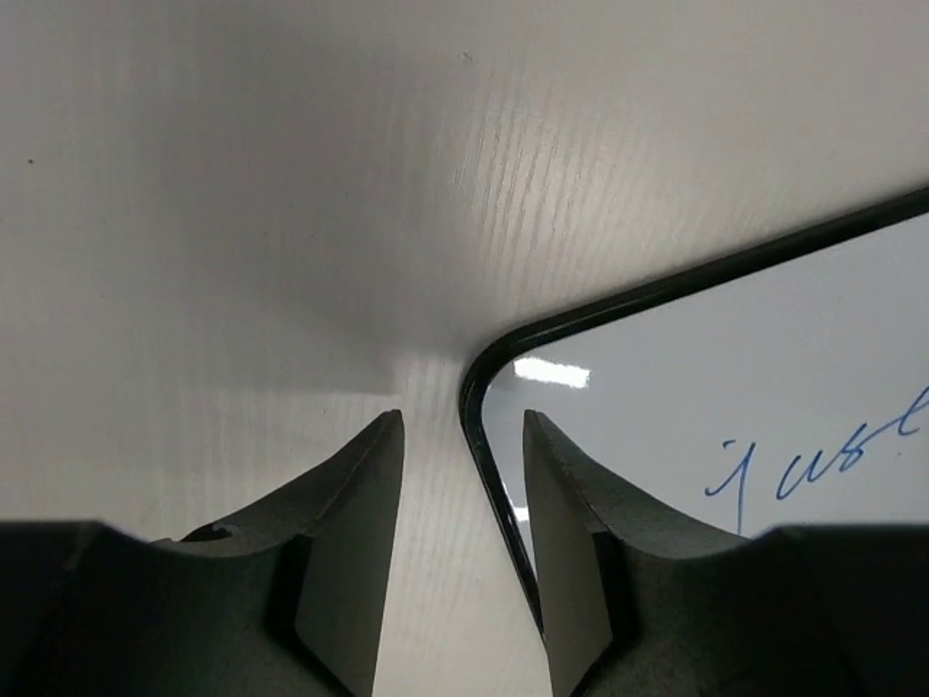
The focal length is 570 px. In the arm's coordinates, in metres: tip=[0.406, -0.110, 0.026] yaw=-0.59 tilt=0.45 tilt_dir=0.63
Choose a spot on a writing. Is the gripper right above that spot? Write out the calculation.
Writing: at (801, 472)
Spot straight below the gripper: (454, 395)
Error right in the picture: about 0.125 m
Error up in the picture: about -0.045 m
Picture right, in the arm's axes = (cos(yaw), sin(yaw)) = (cos(-0.59), sin(-0.59)) = (0.831, -0.556)
Picture up, in the arm's axes = (-sin(yaw), cos(yaw)) = (0.556, 0.831)
Move = error right * picture right + error up * picture up = 0.125 * (0.831, -0.556) + (-0.045) * (0.556, 0.831) = (0.079, -0.107) m
Goal = tip + move = (0.406, -0.110) + (0.079, -0.107) = (0.485, -0.217) m
Distance to move = sqrt(0.079^2 + (-0.107)^2) = 0.133 m
Lined up (within 0.02 m)? 0.133 >= 0.02, so no
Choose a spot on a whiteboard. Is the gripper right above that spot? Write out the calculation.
Whiteboard: at (759, 400)
Spot straight below the gripper: (454, 395)
Error right in the picture: about 0.100 m
Error up in the picture: about -0.013 m
Picture right, in the arm's axes = (cos(yaw), sin(yaw)) = (cos(-0.59), sin(-0.59)) = (0.831, -0.556)
Picture up, in the arm's axes = (-sin(yaw), cos(yaw)) = (0.556, 0.831)
Move = error right * picture right + error up * picture up = 0.100 * (0.831, -0.556) + (-0.013) * (0.556, 0.831) = (0.076, -0.066) m
Goal = tip + move = (0.406, -0.110) + (0.076, -0.066) = (0.482, -0.176) m
Distance to move = sqrt(0.076^2 + (-0.066)^2) = 0.101 m
Lined up (within 0.02 m)? 0.101 >= 0.02, so no
